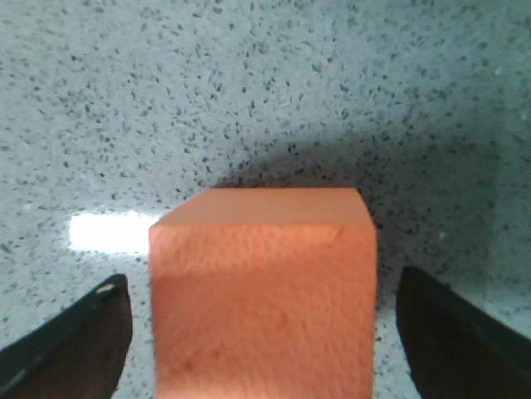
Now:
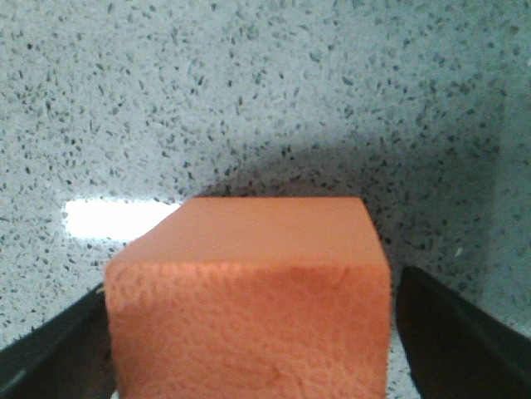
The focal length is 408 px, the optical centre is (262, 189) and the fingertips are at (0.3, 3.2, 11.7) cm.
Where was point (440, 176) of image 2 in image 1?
[424, 169]
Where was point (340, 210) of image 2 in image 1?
[337, 195]
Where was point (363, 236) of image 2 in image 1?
[356, 209]
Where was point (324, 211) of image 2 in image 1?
[324, 196]
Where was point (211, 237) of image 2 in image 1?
[231, 210]
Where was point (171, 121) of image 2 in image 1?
[193, 122]
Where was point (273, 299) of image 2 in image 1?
[281, 255]
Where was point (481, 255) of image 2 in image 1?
[461, 238]
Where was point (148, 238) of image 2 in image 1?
[179, 212]
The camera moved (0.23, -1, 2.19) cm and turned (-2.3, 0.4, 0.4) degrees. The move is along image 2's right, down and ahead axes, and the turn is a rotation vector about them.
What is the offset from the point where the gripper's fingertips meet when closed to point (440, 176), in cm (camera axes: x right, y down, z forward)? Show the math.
Same point in image 1: (424, 169)
Lens distortion: small
Corrected for the turn = (424, 169) rotated by (2.3, -0.4, -0.4) degrees = (421, 151)
Disparity in y = 151 − 176 = -25 px
Pixels from centre = 151 − 189 = -38 px
Depth = (focal length × move down − pixels from centre × move ahead) / disparity = (408 × (-1) − (-38) × 2.19) / (-25) = (-408 − (-83.22)) / (-25) = -324.78 / (-25) = 13.0 cm
Right of the camera = (x − centre x) × depth / focal length = (440 − 262) × 13.0 / 408 = 5.7 cm
Down from the camera = (y − centre y) × depth / focal length = (176 − 189) × 13.0 / 408 = -0.4 cm
Offset = (right, down, depth) − fingertips = (5.7, -0.4, 13.0) − (0.3, 3.2, 11.7) = (5.4, -3.6, 1.3) cm
Between the fingers? no
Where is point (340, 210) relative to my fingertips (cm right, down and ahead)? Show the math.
Same point in image 1: (337, 195)
Lens distortion: small
Corrected for the turn = (337, 195) rotated by (2.3, -0.4, -0.4) degrees = (334, 178)
Disparity in y = 178 − 210 = -32 px
Pixels from centre = 178 − 189 = -11 px
Depth = (focal length × move down − pixels from centre × move ahead) / disparity = (408 × (-1) − (-11) × 2.19) / (-32) = (-408 − (-24.09)) / (-32) = -383.91 / (-32) = 12.0 cm
Right of the camera = (x − centre x) × depth / focal length = (340 − 262) × 12.0 / 408 = 2.3 cm
Down from the camera = (y − centre y) × depth / focal length = (210 − 189) × 12.0 / 408 = 0.6 cm
Offset = (right, down, depth) − fingertips = (2.3, 0.6, 12.0) − (0.3, 3.2, 11.7) = (2.0, -2.6, 0.3) cm
Between the fingers? no
